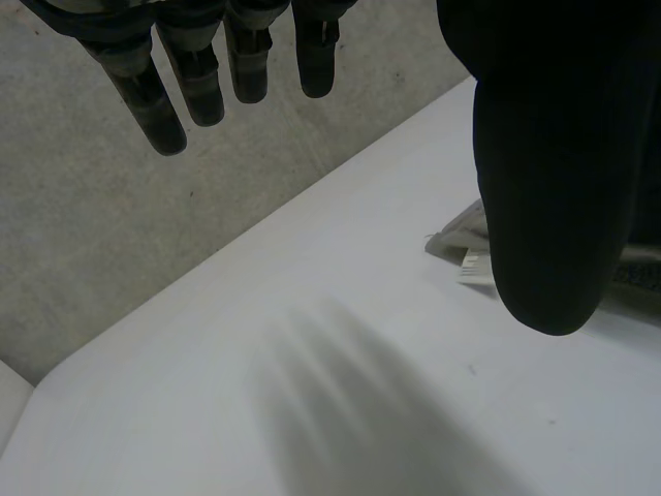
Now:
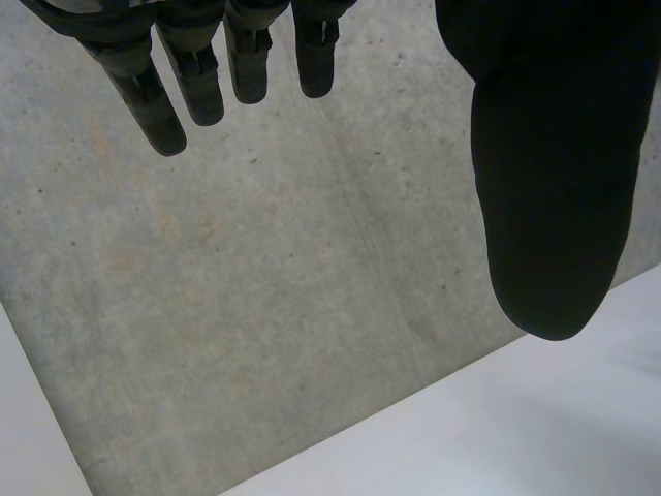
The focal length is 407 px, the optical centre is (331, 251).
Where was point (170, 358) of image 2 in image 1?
[20, 179]
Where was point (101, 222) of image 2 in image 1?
out of view
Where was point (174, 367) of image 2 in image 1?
[28, 189]
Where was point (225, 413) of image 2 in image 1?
[110, 233]
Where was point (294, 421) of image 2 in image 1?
[192, 229]
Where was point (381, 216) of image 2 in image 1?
out of view
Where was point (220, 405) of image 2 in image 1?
[101, 225]
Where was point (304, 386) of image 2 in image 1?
[194, 192]
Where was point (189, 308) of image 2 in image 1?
[24, 114]
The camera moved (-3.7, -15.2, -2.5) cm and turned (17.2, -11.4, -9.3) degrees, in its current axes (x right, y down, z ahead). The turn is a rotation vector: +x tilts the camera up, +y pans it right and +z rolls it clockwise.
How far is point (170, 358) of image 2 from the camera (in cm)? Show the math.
Same point in image 1: (20, 179)
Lens distortion: small
With the camera's turn undone = (20, 179) rotated by (-17.2, 11.4, 9.3) degrees = (141, 266)
Shift in y = 266 - 358 = -92 px
Pixels from centre = 266 - 251 = 15 px
Depth = (focal length * move down - pixels from centre * move ahead) / shift = (407 * (-15.2) - 15 * (-2.5)) / (-92) = (-6186.4 - (-37.5)) / (-92) = -6148.9 / (-92) = 66.8 cm
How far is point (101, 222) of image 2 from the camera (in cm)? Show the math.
Same point in image 1: out of view, so can't triangulate
Estimated depth: about 63.6 cm
